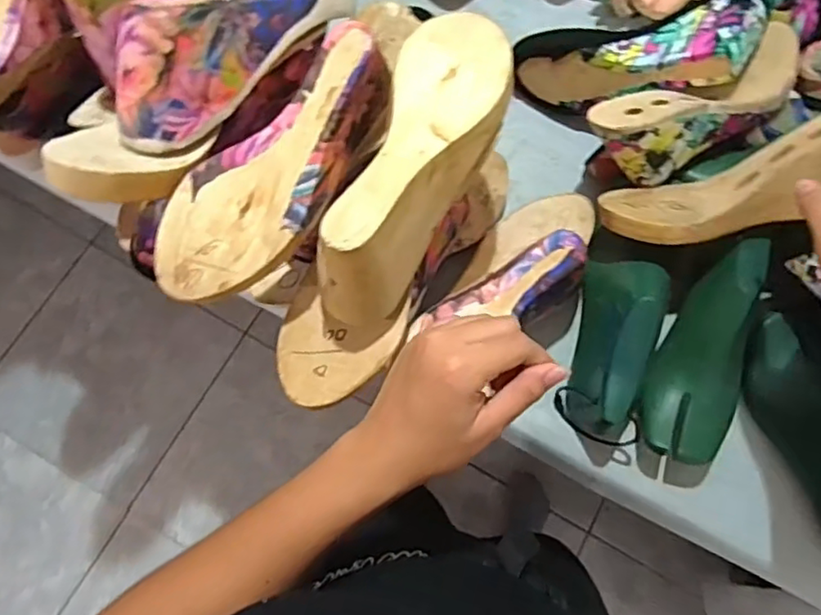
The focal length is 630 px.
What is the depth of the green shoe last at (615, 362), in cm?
53.7
